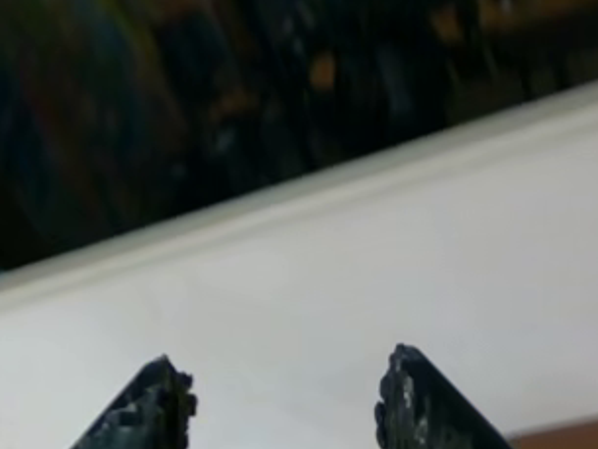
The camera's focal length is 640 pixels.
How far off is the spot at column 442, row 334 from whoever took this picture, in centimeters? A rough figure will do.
Around 75 centimeters.
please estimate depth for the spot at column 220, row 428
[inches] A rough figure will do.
Around 32 inches.
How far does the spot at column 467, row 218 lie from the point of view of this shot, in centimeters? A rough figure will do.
Around 69 centimeters.
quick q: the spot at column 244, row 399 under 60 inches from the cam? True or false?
True.
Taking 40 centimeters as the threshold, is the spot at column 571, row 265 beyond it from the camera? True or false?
True.
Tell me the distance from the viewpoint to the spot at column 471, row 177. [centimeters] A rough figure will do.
Around 67 centimeters.
